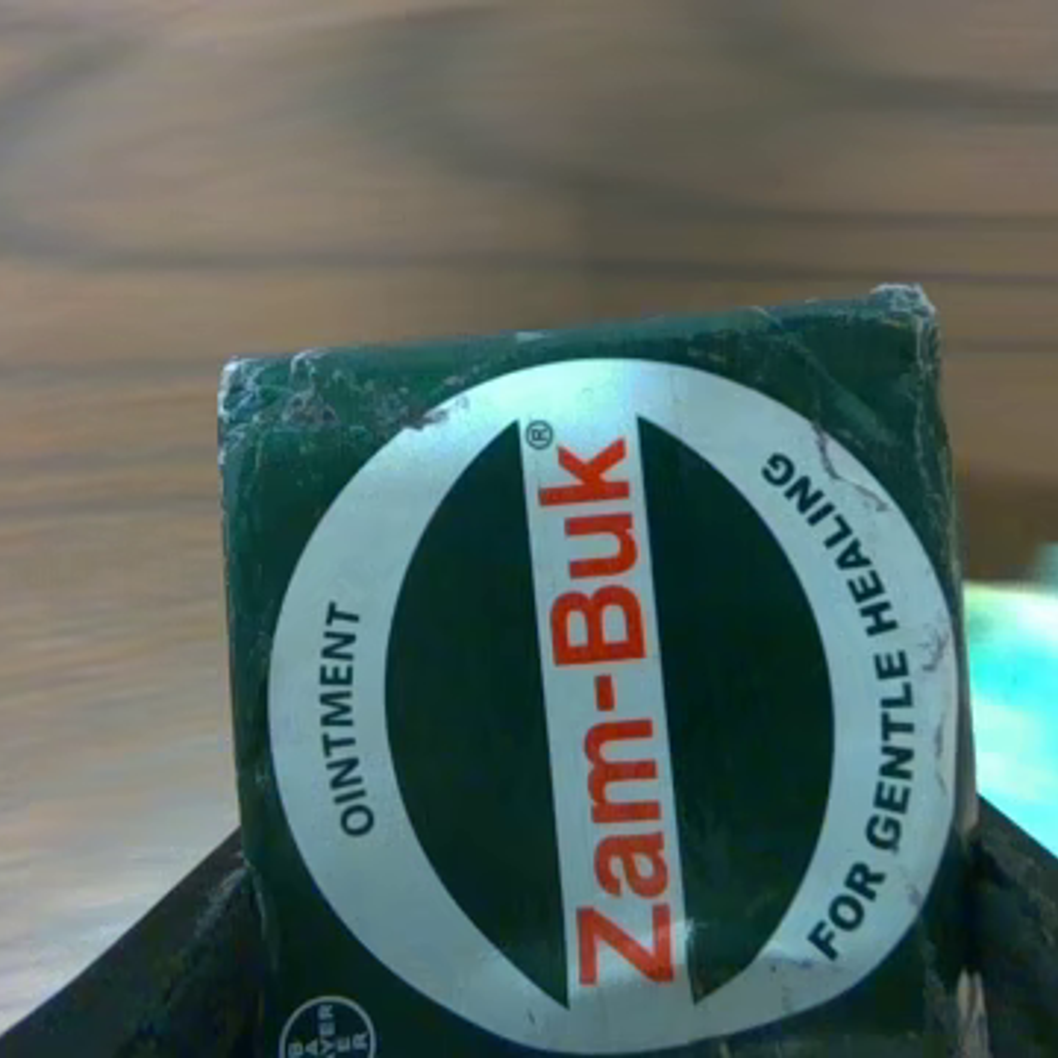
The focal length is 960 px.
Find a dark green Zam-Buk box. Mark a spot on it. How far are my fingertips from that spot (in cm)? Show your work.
Where the fingertips would meet: pixel (583, 875), depth ≈ 9.5 cm
Dark green Zam-Buk box: pixel (603, 745), depth ≈ 7.2 cm
Ahead = object depth - fingertip depth = 7.2 - 9.5 = -2.3 cm
Right of the fingertips ≈ 0.2 cm
Down from the fingertips ≈ -1.8 cm
Total distance = √(ahead² + right² + down²) = √((-2.3)² + 0.2² + (-1.8)²) = 2.9 cm
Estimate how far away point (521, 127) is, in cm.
20.3
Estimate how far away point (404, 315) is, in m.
0.199
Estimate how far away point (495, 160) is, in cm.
20.2
